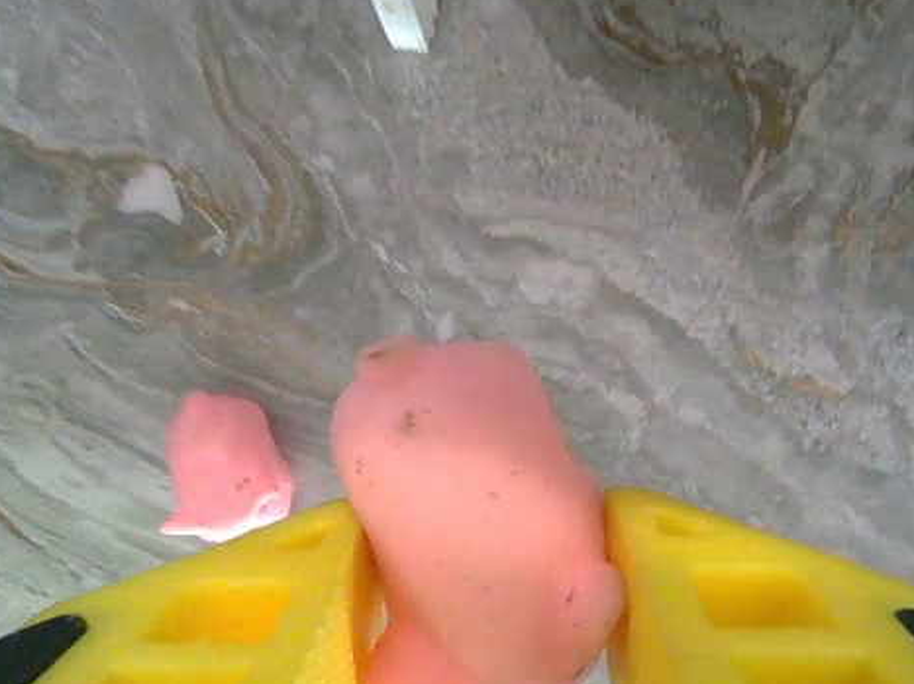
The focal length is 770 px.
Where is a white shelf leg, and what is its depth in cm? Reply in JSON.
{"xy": [406, 0], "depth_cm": 20.7}
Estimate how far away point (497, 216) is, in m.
0.242
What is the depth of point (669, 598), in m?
0.066
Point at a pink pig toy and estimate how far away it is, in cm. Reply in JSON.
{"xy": [481, 514], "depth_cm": 7.8}
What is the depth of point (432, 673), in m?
0.079
